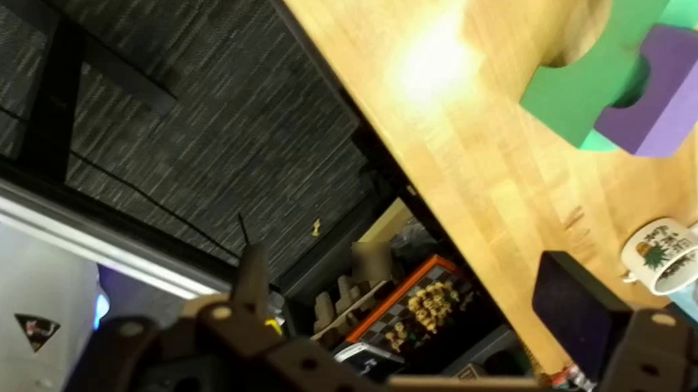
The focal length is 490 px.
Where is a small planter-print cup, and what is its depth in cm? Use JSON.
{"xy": [665, 254], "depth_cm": 58.1}
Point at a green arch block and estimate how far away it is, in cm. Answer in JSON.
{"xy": [628, 44], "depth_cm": 33.4}
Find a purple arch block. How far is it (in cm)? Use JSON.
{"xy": [678, 98], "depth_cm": 30.8}
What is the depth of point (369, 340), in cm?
150.9
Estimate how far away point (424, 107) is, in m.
0.39
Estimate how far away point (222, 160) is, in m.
1.55
